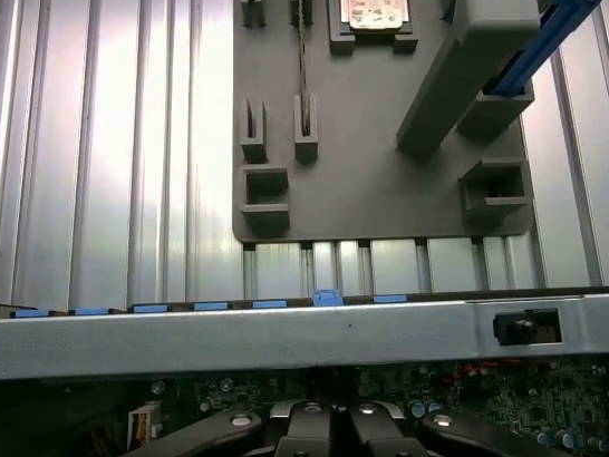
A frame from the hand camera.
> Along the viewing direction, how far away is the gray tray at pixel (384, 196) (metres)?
The depth is 0.314m.
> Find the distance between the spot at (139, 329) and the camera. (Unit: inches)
About 5.0in.
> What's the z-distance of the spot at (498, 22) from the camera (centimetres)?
Depth: 18.7cm.
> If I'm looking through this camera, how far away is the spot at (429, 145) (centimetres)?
Roughly 31.5cm.
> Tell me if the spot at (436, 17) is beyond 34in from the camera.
No.
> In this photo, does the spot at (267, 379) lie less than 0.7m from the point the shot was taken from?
Yes.
